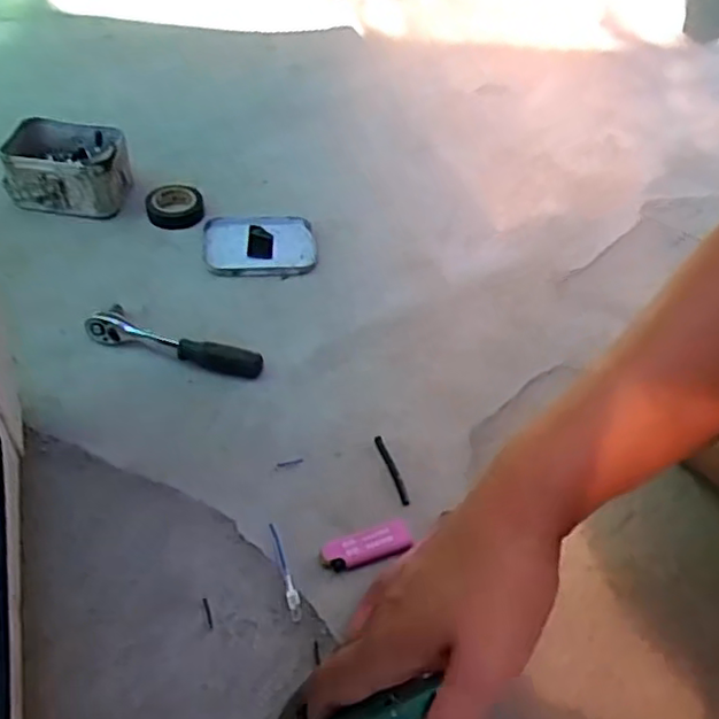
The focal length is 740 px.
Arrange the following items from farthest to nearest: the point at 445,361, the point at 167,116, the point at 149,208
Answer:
the point at 167,116, the point at 149,208, the point at 445,361

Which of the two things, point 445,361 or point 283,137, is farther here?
point 283,137

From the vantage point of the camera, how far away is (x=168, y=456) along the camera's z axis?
21.81 inches

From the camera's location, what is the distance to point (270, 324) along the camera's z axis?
0.648 m

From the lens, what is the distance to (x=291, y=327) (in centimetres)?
65.0

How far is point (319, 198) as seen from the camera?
78.2 cm

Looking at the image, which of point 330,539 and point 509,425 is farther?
point 509,425

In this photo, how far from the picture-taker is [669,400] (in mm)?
308

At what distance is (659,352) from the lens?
31.8 cm

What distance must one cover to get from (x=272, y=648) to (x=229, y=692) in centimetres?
3.6

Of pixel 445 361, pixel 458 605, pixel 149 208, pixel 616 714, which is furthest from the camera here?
pixel 149 208

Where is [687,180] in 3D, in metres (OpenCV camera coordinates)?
(0.388, -0.211, 0.873)

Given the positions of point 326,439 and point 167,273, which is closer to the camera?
point 326,439

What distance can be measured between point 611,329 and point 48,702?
53.8 centimetres

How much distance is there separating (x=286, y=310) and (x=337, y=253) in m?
0.104

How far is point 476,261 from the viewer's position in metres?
0.754

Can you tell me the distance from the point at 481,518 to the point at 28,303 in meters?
0.468

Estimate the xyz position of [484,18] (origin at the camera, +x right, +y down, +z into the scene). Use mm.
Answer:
(185, -507, 1099)

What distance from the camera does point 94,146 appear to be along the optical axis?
0.740 meters

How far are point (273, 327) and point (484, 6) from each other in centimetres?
74.1

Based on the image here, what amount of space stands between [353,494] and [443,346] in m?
0.183

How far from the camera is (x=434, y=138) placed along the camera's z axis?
87.7cm

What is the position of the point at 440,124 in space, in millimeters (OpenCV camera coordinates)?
(98, -284, 894)
